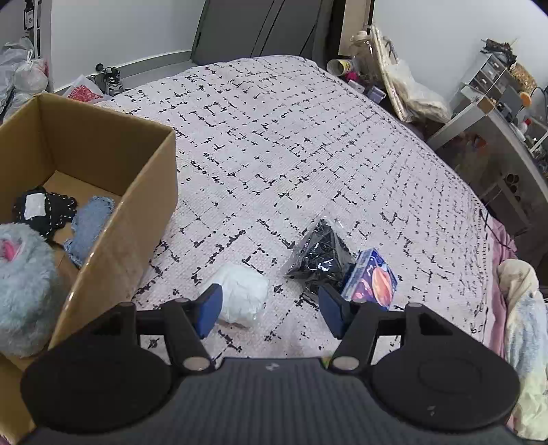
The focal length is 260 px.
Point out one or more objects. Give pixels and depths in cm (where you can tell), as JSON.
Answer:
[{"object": "planet-print tissue pack", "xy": [371, 280], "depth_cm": 19.9}, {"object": "denim mitt", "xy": [87, 229], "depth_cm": 15.2}, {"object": "cardboard box", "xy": [147, 191], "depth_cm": 13.0}, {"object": "black bag", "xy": [320, 253], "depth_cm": 21.1}, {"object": "fluffy grey-blue toy", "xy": [20, 280]}, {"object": "black cloth", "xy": [45, 208]}]

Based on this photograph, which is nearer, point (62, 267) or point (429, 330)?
point (429, 330)

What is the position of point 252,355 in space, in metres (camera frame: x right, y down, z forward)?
(-0.014, 0.094, 0.171)

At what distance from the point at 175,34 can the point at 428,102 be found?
52.49 inches

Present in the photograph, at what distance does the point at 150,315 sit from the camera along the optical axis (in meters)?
0.09

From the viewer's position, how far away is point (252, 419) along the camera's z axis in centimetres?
4.1

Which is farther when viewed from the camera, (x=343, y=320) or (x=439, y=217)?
(x=439, y=217)

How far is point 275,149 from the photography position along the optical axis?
30.7 cm

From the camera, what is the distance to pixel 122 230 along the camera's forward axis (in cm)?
11.1

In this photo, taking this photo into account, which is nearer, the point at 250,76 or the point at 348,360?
the point at 348,360

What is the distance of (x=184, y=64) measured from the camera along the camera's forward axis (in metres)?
1.26

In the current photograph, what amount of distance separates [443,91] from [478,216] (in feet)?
2.01

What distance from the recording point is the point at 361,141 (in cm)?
40.5

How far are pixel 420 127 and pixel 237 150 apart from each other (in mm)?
737

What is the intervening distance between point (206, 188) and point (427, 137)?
0.80 metres

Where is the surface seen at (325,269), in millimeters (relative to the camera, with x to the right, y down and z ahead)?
(44, 34, 203)

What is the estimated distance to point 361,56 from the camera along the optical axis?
686mm

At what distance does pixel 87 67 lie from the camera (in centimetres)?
78.2
